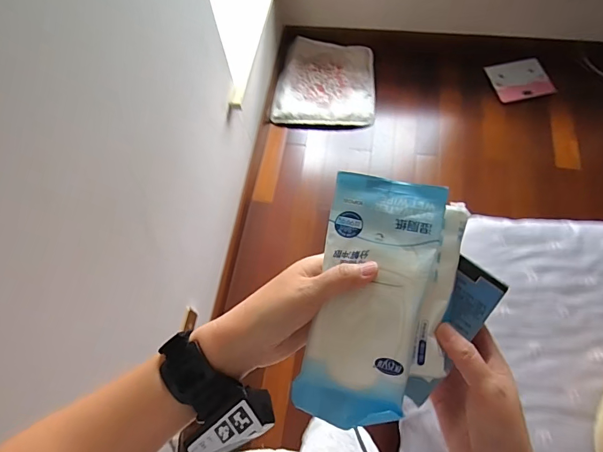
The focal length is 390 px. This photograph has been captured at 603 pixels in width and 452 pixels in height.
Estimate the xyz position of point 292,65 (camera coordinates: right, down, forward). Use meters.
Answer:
(-0.040, -0.720, 1.767)

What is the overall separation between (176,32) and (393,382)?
0.880 meters

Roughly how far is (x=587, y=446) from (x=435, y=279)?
693 millimetres

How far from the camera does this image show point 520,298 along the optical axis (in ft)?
2.738

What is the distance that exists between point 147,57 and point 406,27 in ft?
5.100

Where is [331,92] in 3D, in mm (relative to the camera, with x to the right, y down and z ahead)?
(130, -582, 1722)

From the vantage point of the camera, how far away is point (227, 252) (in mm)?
1413

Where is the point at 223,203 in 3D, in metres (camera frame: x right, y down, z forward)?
(-0.251, -0.071, 1.267)

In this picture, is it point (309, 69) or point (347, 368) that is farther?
point (309, 69)

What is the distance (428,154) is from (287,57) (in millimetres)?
773

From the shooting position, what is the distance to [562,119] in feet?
5.331

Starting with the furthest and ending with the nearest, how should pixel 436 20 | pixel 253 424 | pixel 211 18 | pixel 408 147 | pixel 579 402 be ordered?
1. pixel 436 20
2. pixel 408 147
3. pixel 211 18
4. pixel 579 402
5. pixel 253 424

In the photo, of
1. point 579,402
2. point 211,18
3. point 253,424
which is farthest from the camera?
point 211,18

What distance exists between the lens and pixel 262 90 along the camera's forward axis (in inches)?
63.21

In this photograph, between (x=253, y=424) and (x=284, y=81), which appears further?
(x=284, y=81)

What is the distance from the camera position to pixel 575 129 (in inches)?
63.37

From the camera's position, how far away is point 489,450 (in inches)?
11.43

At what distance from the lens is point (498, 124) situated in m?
1.631

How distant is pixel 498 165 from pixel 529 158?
123mm

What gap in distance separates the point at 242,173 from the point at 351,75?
0.692 m

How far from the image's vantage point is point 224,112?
1.193 meters

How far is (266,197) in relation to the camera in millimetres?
1627
